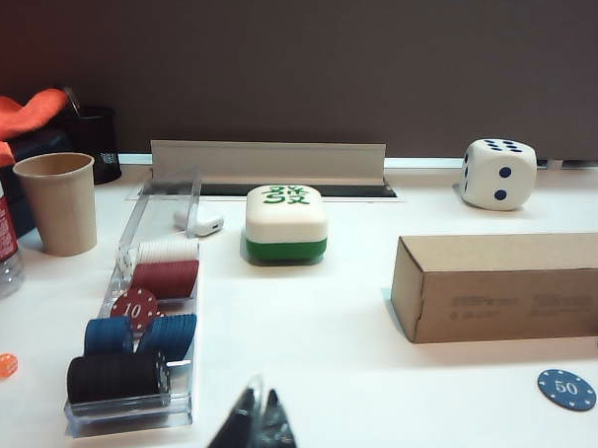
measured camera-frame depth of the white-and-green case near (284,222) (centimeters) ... 45
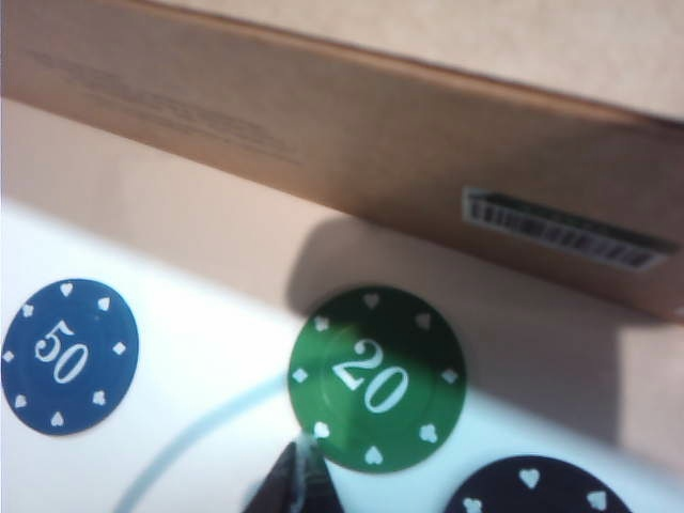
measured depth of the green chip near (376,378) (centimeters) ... 10
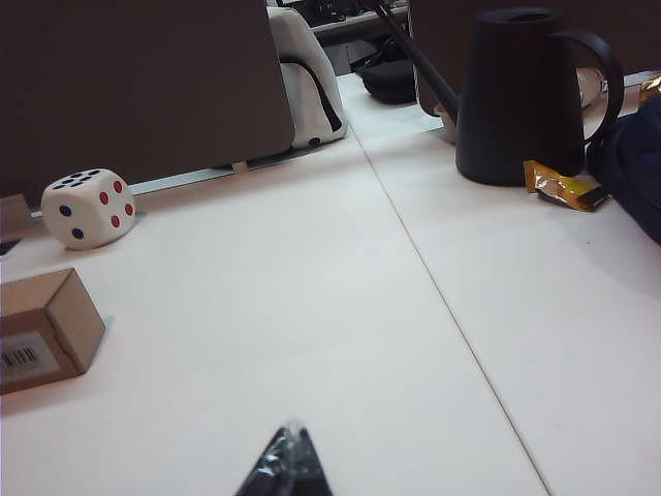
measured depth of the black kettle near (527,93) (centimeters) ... 48
